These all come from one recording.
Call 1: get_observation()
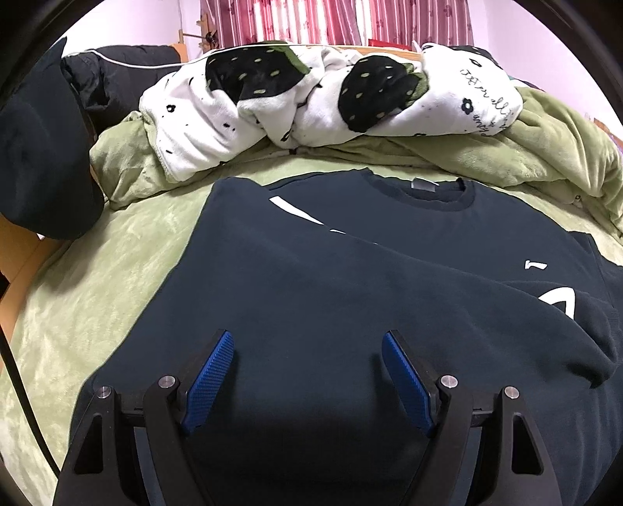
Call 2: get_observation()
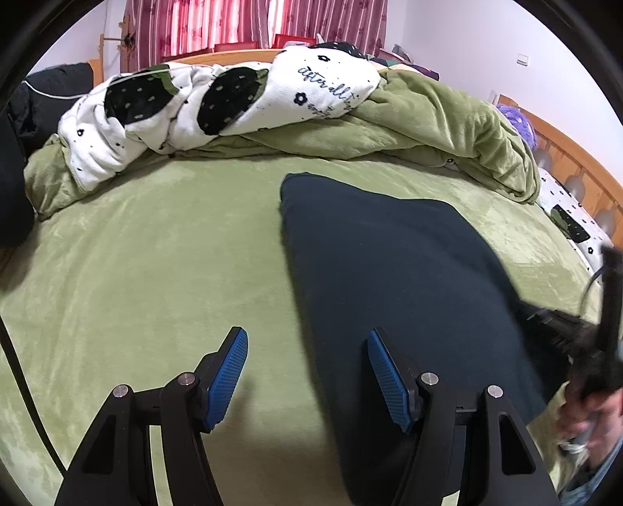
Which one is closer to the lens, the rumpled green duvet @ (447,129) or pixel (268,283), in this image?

pixel (268,283)

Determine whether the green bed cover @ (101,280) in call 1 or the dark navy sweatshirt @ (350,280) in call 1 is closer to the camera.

the dark navy sweatshirt

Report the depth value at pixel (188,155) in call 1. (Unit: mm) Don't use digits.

three hundred seven millimetres

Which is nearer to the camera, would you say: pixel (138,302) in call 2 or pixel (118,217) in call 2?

pixel (138,302) in call 2

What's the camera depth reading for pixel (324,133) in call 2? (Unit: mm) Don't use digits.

four hundred twenty-five millimetres

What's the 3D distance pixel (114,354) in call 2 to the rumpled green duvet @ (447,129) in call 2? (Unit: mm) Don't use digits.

six hundred ninety-one millimetres

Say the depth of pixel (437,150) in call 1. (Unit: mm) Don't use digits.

three hundred fourteen millimetres

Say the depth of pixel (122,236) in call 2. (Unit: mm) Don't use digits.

two hundred sixty-eight millimetres

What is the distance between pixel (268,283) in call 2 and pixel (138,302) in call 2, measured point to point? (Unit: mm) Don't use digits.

one hundred forty-four millimetres

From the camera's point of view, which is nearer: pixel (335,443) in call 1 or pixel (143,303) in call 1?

pixel (335,443) in call 1

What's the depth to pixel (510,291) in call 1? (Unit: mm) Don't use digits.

one hundred forty-eight millimetres

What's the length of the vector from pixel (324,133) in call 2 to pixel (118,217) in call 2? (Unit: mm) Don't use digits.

four hundred fourteen millimetres

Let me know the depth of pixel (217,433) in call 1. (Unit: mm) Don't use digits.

one hundred two millimetres

